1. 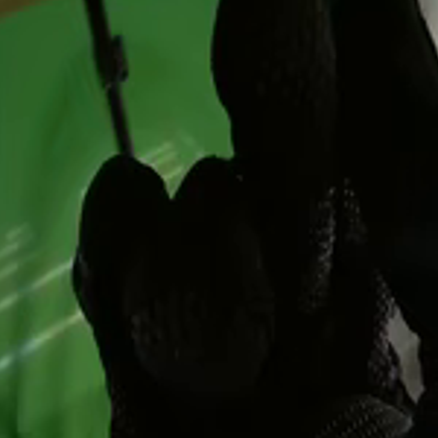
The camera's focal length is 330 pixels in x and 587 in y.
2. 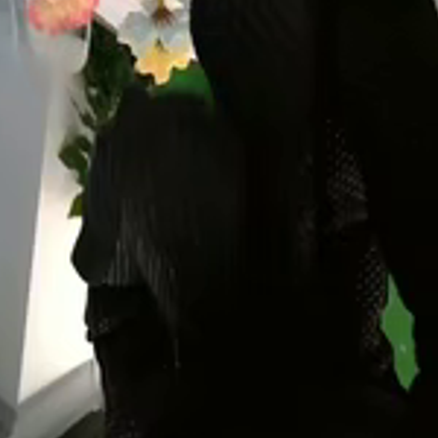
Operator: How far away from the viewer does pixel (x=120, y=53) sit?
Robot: 272 centimetres
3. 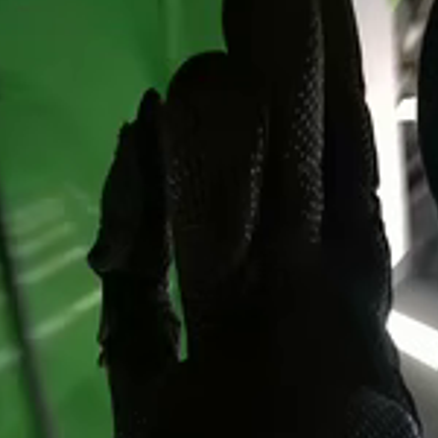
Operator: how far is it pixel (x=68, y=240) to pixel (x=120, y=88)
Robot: 35 centimetres
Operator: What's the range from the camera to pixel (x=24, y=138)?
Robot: 111 centimetres
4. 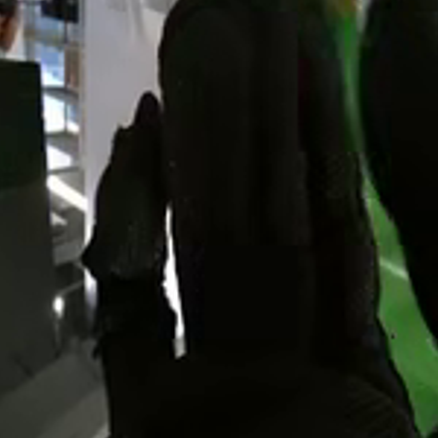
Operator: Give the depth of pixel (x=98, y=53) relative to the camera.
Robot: 311 centimetres
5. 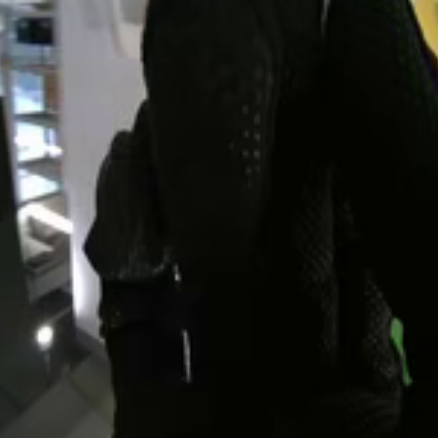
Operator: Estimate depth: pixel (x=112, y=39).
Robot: 284 centimetres
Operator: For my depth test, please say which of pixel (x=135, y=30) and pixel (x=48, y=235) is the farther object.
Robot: pixel (x=48, y=235)
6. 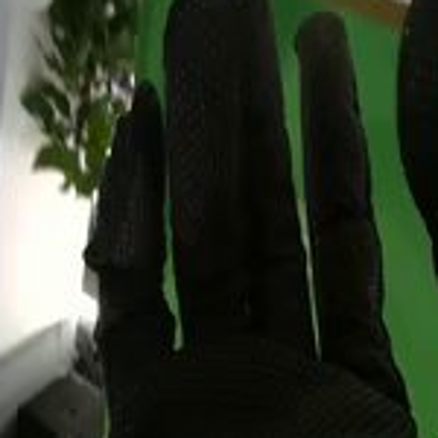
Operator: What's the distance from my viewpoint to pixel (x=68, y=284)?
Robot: 342 centimetres
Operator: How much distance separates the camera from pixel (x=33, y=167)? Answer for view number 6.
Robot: 269 centimetres
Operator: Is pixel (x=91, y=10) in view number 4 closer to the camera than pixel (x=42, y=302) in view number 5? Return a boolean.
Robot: true
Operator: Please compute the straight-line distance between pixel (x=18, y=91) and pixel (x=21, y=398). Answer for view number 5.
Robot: 239 centimetres
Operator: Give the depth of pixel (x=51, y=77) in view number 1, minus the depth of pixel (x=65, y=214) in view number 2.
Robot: -172 centimetres
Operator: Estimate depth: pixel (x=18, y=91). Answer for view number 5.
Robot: 453 centimetres
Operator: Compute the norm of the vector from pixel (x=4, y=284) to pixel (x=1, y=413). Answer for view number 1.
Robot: 26 centimetres
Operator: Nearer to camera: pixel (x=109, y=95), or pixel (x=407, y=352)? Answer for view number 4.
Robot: pixel (x=407, y=352)
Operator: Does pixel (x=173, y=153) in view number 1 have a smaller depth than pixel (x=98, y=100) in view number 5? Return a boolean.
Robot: true
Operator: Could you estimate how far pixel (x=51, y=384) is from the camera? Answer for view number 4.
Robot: 314 centimetres
